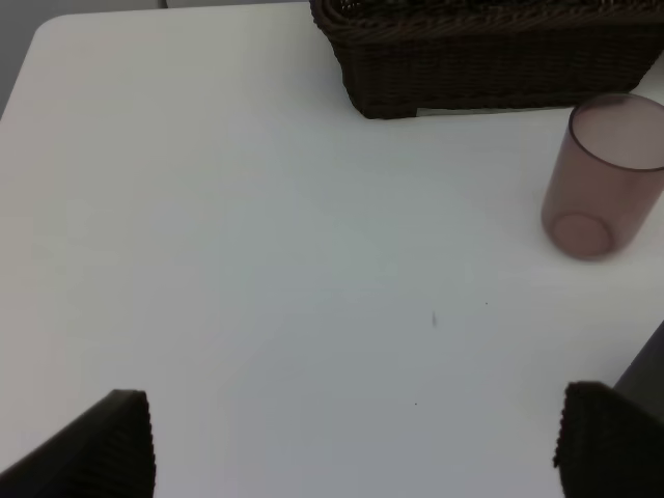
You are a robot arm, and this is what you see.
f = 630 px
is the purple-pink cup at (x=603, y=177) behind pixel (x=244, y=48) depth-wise no
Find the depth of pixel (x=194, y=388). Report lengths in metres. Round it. 0.41 metres
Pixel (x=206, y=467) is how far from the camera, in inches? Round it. 15 inches
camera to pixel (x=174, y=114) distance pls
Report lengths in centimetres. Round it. 58 centimetres
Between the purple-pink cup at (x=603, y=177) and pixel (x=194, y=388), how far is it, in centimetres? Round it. 29 centimetres
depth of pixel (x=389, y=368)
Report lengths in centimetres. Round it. 41 centimetres
